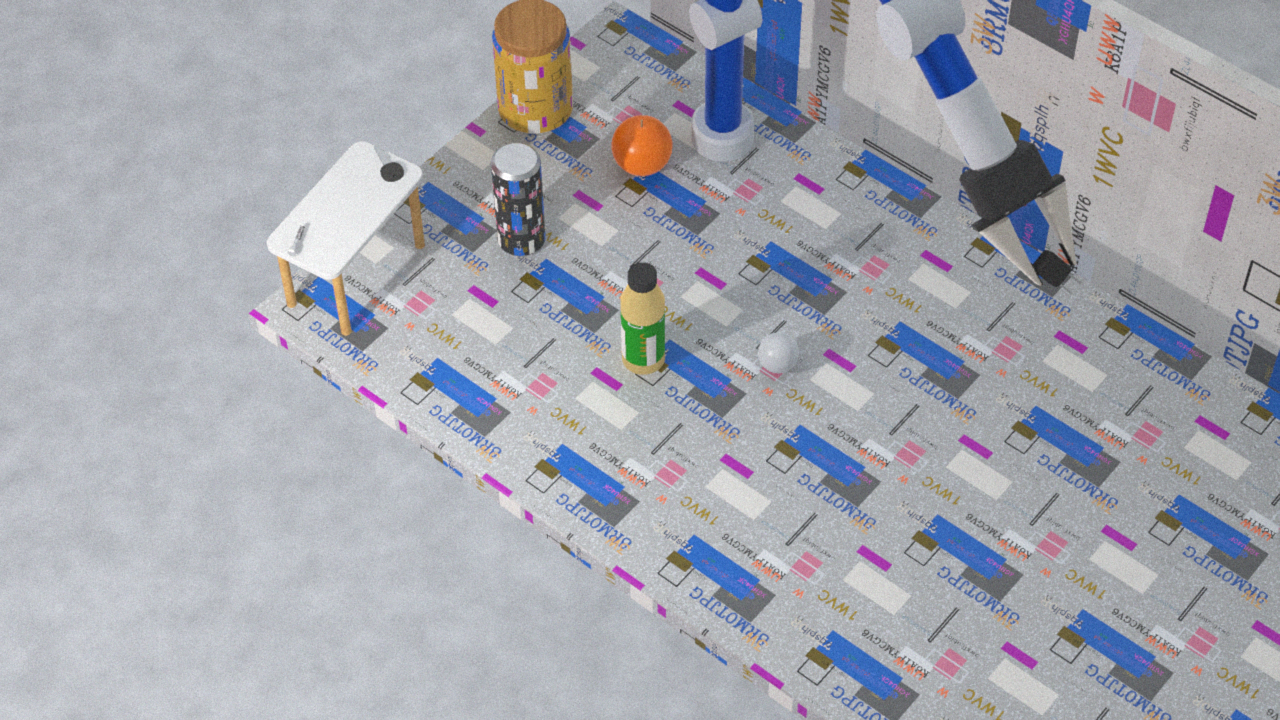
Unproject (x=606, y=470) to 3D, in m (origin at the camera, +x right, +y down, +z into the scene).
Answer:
(-0.034, 0.113, 2.537)

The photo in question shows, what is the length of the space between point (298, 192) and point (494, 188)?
1146 millimetres

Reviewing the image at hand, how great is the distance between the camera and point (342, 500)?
3.387 m

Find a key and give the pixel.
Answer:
(389, 167)

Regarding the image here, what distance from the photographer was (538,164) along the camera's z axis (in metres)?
2.612

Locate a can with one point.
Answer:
(518, 199)

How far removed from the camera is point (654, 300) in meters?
2.525

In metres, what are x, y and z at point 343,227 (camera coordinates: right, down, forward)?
(-0.310, -0.138, 2.586)

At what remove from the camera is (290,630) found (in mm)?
3264

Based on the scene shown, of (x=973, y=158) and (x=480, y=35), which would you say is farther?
(x=480, y=35)

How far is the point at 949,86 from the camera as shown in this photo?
7.212ft

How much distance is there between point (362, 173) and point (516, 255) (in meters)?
0.194

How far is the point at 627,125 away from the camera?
2.741 metres

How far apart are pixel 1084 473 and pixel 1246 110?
0.399 meters

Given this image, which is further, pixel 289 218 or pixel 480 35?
pixel 480 35

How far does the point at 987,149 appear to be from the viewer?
221.0 cm

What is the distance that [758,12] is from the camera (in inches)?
103.65

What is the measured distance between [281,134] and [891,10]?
1.787 meters

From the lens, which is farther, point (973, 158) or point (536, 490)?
point (536, 490)
